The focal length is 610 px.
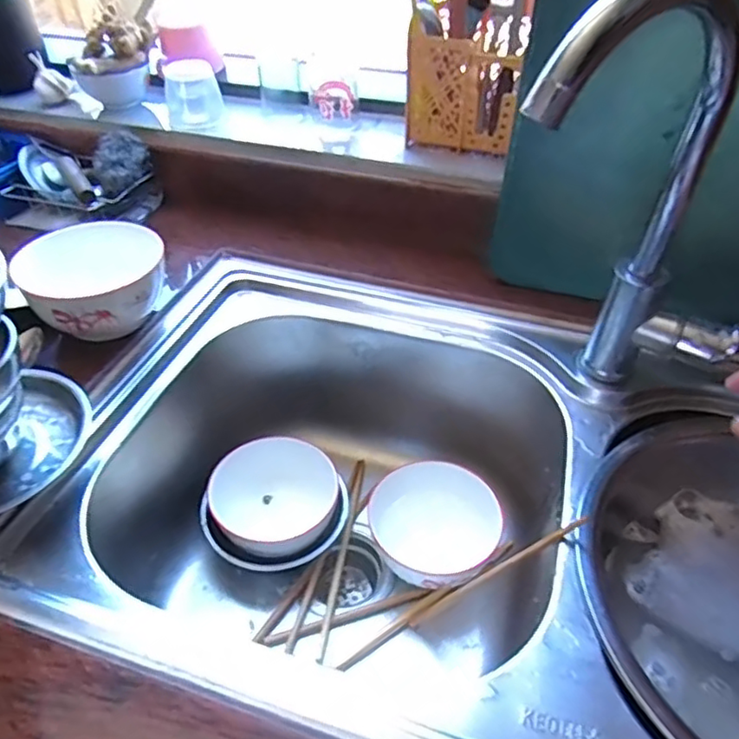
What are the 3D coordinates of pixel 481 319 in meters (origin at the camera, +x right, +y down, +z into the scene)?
(0.113, -0.051, 0.617)

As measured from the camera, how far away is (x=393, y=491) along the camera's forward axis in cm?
62.5

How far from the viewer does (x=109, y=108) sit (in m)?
0.791

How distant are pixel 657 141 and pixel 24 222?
27.20 inches

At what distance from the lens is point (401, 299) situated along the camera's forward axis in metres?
0.644

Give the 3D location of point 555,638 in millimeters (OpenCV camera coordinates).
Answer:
(119, 172, 391)

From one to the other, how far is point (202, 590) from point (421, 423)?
290 mm

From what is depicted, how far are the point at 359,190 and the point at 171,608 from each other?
18.60 inches

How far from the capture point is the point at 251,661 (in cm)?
54.1

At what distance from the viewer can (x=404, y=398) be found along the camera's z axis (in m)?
0.686

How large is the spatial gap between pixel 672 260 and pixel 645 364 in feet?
0.391

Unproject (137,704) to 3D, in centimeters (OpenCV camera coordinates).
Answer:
(-12.6, 18.1, 32.9)

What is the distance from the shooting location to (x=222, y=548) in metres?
0.593

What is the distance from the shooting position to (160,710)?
1.075 feet

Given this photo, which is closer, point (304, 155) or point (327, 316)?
point (327, 316)

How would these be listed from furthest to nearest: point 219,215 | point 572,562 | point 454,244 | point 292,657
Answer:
point 219,215, point 454,244, point 292,657, point 572,562

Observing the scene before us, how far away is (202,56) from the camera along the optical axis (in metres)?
0.755

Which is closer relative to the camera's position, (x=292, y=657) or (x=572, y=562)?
(x=572, y=562)

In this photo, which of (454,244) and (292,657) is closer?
(292,657)

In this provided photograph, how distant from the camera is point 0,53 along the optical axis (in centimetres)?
80.7

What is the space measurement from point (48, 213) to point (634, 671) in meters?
0.753

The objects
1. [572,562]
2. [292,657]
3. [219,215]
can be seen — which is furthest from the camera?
[219,215]

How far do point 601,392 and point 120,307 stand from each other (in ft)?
1.426
